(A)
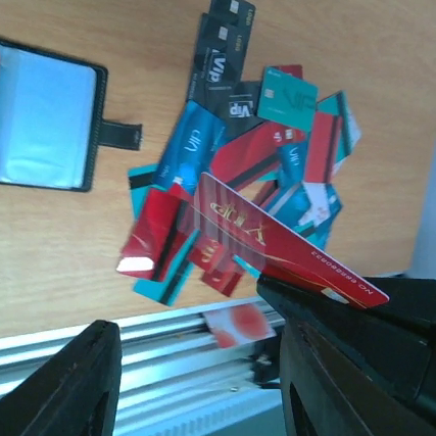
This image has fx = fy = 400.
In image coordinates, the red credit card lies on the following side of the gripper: right.
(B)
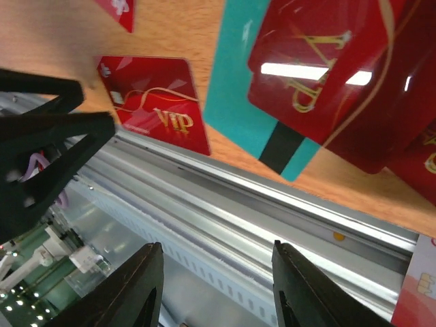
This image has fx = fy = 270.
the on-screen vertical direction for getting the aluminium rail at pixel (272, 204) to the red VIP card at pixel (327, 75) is up
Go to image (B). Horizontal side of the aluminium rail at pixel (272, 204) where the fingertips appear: left
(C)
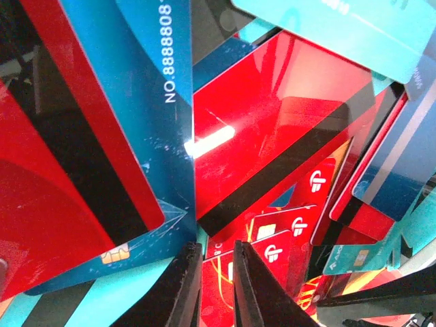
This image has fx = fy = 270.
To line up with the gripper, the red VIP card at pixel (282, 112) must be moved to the left in this image.
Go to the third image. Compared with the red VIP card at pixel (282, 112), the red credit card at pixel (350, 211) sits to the right in the photo.
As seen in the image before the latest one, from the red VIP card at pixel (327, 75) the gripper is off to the left.
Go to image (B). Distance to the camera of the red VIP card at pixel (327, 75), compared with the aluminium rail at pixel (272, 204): closer.
